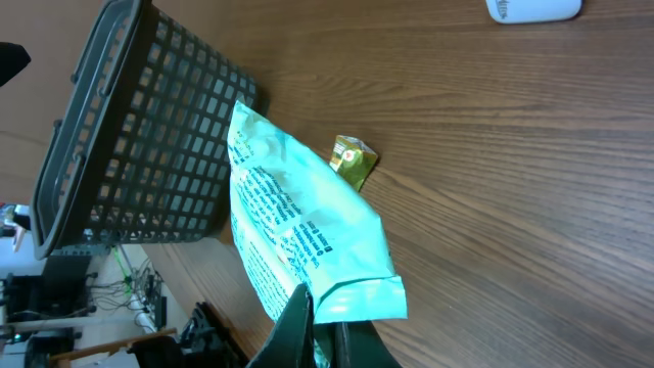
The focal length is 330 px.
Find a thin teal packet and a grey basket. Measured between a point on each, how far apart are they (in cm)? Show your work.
Thin teal packet: at (310, 238), depth ≈ 9.4 cm
Grey basket: at (133, 182), depth ≈ 52.0 cm
Offset across the image ≈ 29.7 cm
Depth offset = 52.0 − 9.4 = 42.6 cm
Straight-line distance = √(offset across the image² + depth offset²) = √(29.7² + 42.6²) = 51.9 cm
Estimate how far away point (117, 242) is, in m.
0.53
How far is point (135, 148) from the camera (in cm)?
50.5
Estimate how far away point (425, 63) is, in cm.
45.7
